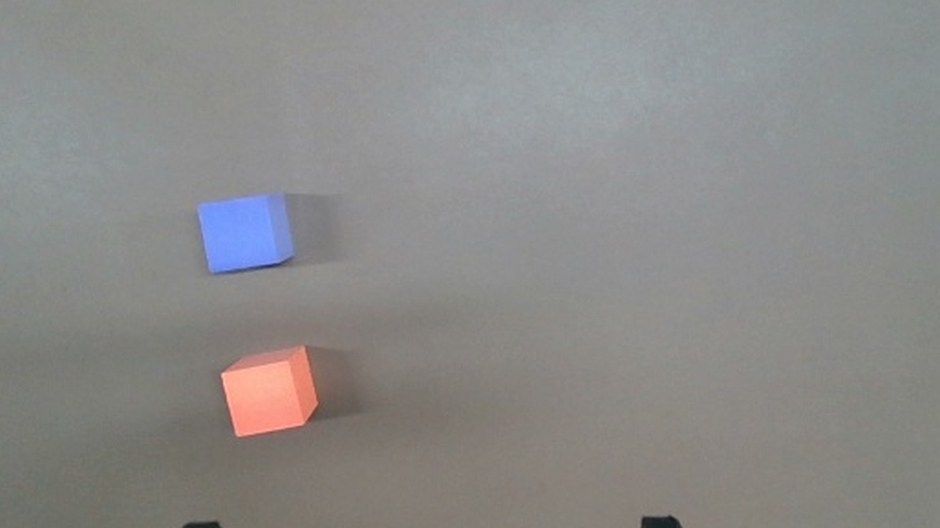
Is a rightward sweep from the image centre the one that risks meeting the orange block at (269, 390)?
=> No
If this photo were cut into a left photo and a right photo, which one, left or right, would the blue block at (245, 229) mostly be missing from?
=> Right
Would the orange block at (269, 390) have a smaller row number than the blue block at (245, 229) in an image array where row 0 is the top?
=> No
